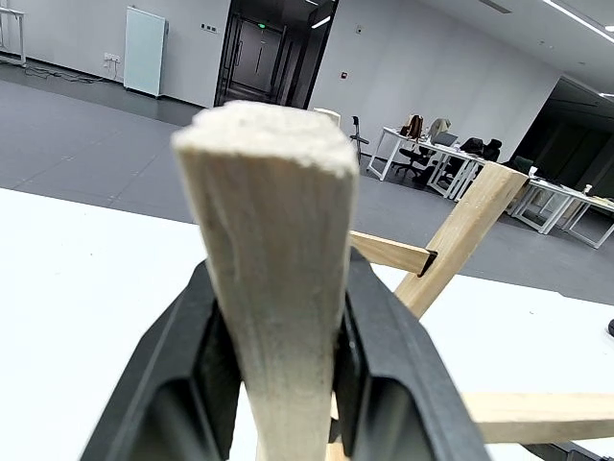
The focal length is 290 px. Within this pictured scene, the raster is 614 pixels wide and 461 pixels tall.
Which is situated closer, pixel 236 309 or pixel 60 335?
pixel 236 309

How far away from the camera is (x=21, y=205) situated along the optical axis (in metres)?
0.384

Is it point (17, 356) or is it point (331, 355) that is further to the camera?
point (17, 356)

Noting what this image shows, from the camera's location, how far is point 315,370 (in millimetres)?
68

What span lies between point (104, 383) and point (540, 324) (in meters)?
0.673

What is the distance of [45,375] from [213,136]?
28.3 cm

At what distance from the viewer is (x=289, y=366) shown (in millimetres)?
67

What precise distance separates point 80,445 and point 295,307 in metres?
0.236

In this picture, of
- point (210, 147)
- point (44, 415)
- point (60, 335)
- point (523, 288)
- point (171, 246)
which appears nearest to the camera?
point (210, 147)

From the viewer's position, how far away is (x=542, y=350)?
467 mm

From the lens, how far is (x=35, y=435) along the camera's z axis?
191 millimetres

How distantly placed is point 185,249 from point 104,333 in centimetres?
16.2

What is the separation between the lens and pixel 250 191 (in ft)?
0.166

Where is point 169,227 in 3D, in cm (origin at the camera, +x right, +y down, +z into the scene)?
(-20.0, -1.7, 44.6)

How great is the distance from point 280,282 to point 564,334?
692 millimetres

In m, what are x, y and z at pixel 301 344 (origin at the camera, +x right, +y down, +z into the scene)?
(0.000, 0.023, 0.064)

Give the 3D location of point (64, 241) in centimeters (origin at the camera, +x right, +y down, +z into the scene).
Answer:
(-28.7, 0.4, 35.6)

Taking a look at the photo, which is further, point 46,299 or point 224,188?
point 46,299

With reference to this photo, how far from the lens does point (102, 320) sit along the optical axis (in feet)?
0.924

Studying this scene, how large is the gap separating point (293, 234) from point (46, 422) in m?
0.262

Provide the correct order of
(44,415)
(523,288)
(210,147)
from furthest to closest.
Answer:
(523,288)
(44,415)
(210,147)

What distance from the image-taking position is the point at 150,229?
1.401 ft

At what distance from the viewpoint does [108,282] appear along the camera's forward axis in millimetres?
323
